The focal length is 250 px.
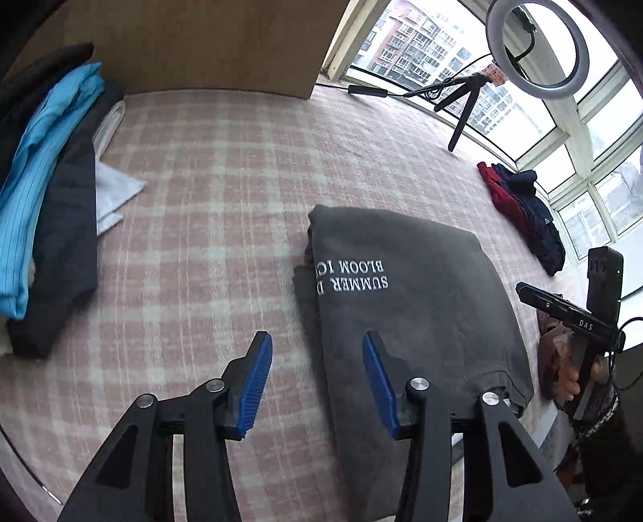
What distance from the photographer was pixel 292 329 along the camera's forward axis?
0.514 feet

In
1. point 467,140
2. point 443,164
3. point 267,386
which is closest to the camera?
point 267,386

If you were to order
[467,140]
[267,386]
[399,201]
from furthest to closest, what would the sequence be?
1. [467,140]
2. [399,201]
3. [267,386]

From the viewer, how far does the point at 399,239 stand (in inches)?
8.05

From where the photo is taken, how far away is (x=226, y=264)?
15.8 cm

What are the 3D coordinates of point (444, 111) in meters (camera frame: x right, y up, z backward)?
(0.340, 0.434, -0.495)

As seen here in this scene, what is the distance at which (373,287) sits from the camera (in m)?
0.177

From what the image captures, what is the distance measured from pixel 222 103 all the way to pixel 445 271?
305 millimetres

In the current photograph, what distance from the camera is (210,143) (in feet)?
0.634

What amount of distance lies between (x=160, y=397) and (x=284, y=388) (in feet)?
0.255

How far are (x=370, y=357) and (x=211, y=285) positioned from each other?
107 mm

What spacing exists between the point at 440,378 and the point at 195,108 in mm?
361

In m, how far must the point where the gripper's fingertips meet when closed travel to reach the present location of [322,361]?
0.034

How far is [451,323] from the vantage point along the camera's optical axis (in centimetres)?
19.3

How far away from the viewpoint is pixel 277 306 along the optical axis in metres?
0.160

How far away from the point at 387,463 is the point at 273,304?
0.136m

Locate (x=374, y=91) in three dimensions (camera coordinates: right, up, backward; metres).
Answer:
(0.101, 0.320, -0.343)

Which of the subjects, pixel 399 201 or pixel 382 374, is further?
pixel 399 201

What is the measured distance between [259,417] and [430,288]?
6.61 inches

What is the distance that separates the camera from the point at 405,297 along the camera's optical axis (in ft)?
0.609

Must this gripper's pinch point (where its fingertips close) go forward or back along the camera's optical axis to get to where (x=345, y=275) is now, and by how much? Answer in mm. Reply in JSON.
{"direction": "forward", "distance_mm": 41}

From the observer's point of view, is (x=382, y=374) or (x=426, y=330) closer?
(x=382, y=374)

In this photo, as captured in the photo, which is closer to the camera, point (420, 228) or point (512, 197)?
point (420, 228)

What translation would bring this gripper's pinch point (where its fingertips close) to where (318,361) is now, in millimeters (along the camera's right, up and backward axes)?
(1, -24, -23)

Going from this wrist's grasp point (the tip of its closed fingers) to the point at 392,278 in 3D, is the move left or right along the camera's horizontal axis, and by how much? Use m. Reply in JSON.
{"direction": "right", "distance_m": 0.058}

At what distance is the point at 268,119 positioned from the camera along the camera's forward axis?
23.5 centimetres

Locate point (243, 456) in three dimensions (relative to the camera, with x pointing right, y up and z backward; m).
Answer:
(-0.044, -0.110, -0.112)
